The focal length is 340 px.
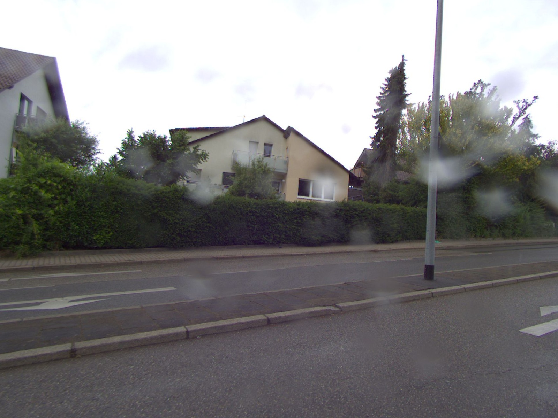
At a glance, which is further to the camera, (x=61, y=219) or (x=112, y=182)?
(x=112, y=182)

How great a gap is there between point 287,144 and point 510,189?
22.1 m

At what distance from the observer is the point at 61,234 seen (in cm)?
1161

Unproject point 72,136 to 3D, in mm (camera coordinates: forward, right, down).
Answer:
(15133, -9250, -3142)

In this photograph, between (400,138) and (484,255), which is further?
(400,138)

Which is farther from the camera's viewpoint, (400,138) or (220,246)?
(400,138)

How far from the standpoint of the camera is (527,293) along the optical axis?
7164mm

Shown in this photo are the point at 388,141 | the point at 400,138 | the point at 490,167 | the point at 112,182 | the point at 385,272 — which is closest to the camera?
the point at 385,272

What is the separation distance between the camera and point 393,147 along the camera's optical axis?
98.5 feet

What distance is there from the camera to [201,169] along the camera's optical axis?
2739 cm

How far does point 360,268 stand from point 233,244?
6.80 m

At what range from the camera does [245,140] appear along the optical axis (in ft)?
93.0

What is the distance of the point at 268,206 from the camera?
16.3m

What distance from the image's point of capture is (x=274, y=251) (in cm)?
1421

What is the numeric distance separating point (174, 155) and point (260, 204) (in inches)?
374

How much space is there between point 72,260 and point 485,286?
448 inches

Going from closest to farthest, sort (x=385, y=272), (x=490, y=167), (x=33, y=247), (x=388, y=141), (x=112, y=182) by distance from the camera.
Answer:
(x=385, y=272) < (x=33, y=247) < (x=112, y=182) < (x=490, y=167) < (x=388, y=141)

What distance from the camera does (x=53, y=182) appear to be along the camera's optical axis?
11875 mm

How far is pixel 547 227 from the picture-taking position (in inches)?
1293

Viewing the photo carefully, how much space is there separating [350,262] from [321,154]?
1792 cm

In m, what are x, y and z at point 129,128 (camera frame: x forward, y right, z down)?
(23.17, -10.17, -5.27)

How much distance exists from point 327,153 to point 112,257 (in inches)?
804

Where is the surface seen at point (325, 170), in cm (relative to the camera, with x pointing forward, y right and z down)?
(2841, 377, -303)
